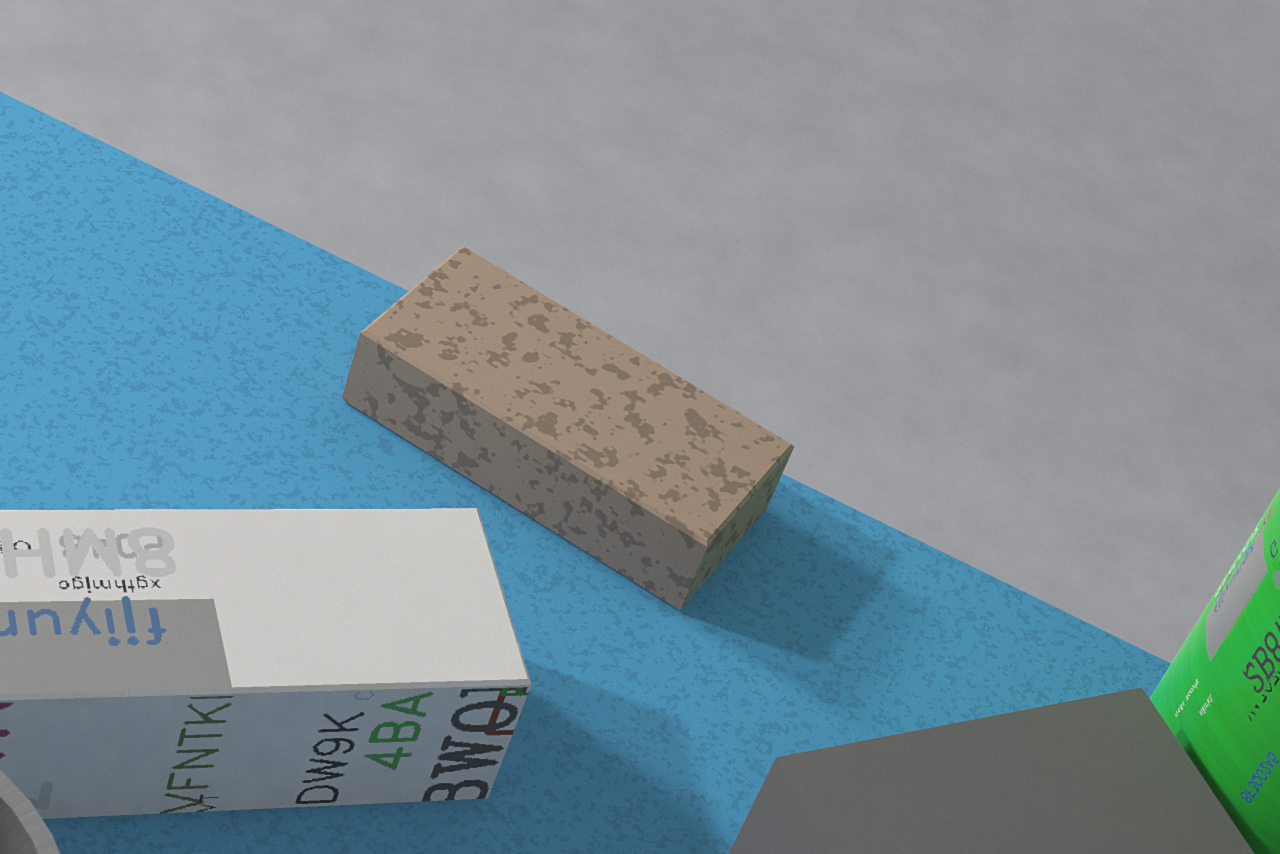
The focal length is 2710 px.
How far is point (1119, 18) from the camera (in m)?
2.52
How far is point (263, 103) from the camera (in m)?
2.07
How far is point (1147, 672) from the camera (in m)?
0.61
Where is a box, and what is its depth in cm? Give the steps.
Position in the image: (567, 424)
Opposite edges: (387, 310), (745, 533)
Span in the image = sqrt((745 - 387)^2 + (533 - 310)^2) = 422 px
Actual span ≈ 9.2 cm
Distance = focal length * actual span / span in the image = 2710 * 9.2 / 422 = 59.1 cm
